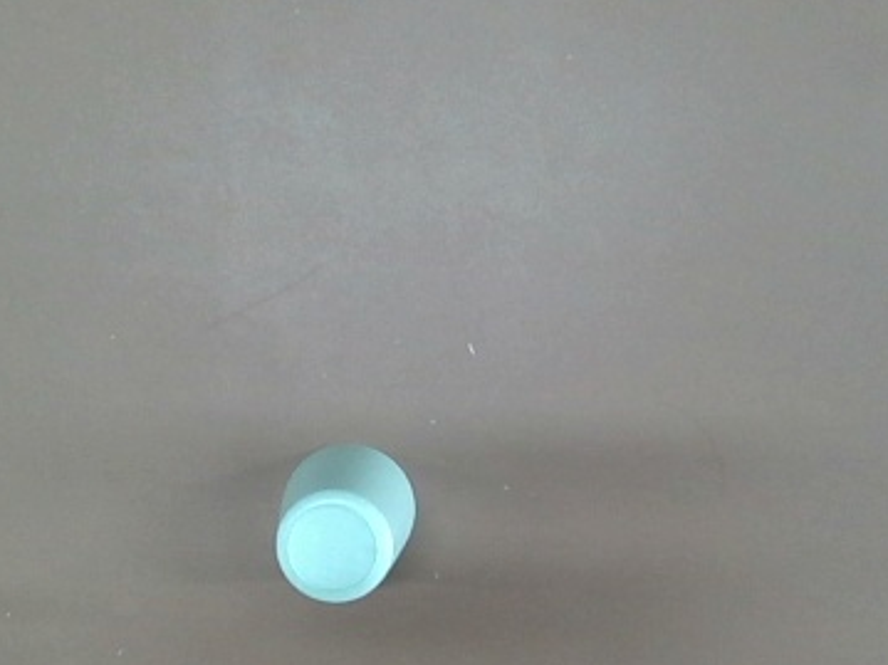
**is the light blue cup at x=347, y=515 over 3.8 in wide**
no

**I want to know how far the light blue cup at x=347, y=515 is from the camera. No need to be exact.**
46 cm

